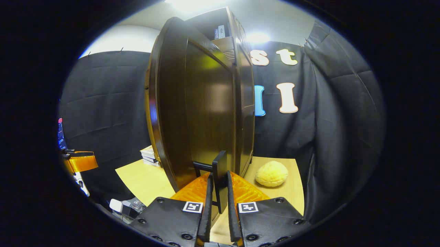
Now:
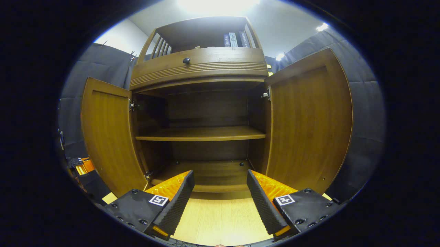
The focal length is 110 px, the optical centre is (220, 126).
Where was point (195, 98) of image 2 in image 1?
hidden
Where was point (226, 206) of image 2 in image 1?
hidden
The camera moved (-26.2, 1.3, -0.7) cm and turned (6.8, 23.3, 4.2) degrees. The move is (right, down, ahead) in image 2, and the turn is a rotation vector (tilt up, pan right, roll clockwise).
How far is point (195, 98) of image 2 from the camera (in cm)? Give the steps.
Match in image 1: hidden, so can't triangulate
Depth by eye ≈ 67.5 cm
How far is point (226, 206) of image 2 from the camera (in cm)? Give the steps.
Match in image 1: hidden, so can't triangulate
Depth by eye ≈ 38.4 cm
